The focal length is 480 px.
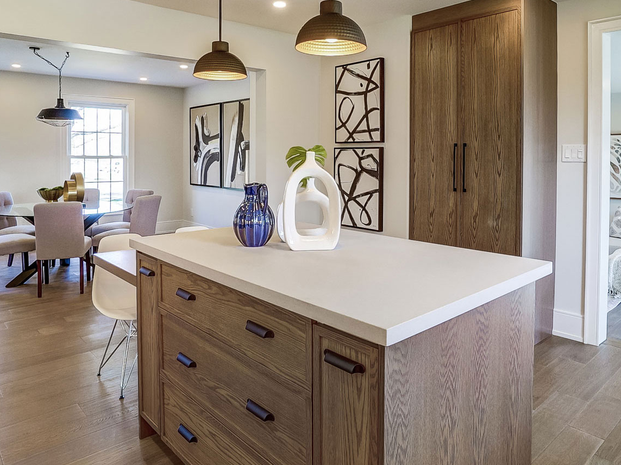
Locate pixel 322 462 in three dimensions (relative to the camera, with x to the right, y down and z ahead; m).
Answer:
(0.04, 0.59, 1.27)

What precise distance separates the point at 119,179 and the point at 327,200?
6.41 m

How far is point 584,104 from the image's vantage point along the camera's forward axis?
3.10 meters

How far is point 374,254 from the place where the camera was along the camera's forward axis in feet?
6.04

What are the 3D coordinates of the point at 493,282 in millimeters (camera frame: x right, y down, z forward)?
(535, 145, 1382)

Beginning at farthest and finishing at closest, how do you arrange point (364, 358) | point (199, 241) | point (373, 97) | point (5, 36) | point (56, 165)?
point (56, 165) > point (373, 97) > point (5, 36) > point (199, 241) > point (364, 358)

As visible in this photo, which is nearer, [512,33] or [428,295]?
[428,295]

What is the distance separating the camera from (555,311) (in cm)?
338

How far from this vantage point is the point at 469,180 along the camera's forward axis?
131 inches

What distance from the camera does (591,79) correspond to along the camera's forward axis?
3.04 meters

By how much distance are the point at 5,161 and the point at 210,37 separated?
4.09 meters

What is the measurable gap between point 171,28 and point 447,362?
3.45 m

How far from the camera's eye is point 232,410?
1.61 m

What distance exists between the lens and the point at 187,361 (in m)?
1.82

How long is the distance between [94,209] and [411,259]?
4681mm

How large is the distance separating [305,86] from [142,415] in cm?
321

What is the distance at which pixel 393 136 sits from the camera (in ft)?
12.8

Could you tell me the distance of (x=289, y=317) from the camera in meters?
1.31

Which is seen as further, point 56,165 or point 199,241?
point 56,165

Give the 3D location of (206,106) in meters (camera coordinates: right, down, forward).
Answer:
(-1.56, -1.93, 7.38)

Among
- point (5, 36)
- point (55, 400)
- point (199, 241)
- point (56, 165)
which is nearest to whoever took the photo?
point (199, 241)

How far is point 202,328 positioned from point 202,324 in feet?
0.06

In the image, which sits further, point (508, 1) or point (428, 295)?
point (508, 1)
